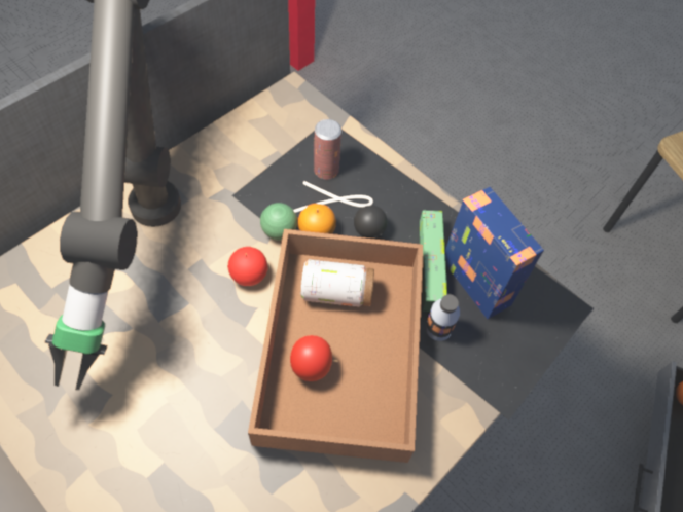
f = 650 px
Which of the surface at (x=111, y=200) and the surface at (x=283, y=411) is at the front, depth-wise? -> surface at (x=111, y=200)
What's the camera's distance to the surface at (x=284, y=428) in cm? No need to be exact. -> 110
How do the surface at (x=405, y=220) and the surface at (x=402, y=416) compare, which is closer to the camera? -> surface at (x=402, y=416)
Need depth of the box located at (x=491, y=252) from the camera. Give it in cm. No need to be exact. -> 110
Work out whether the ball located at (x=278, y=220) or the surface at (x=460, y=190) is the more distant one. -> surface at (x=460, y=190)
